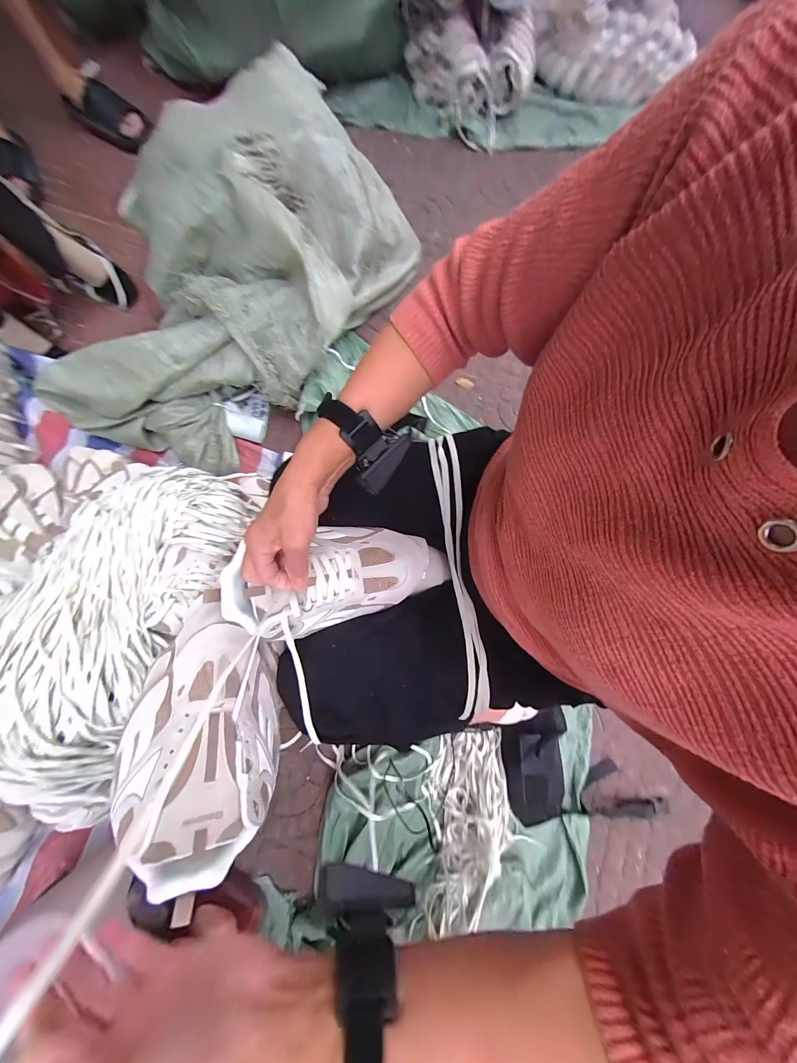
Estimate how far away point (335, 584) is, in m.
0.399
